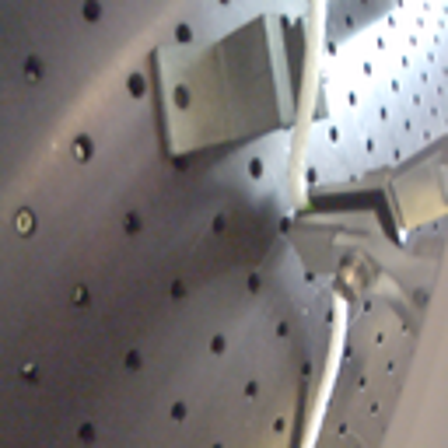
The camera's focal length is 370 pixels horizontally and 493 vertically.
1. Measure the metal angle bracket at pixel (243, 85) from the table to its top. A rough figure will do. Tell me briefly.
I'd say 29 millimetres.
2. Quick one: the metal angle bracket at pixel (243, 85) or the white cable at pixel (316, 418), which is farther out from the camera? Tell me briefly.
The white cable is further.
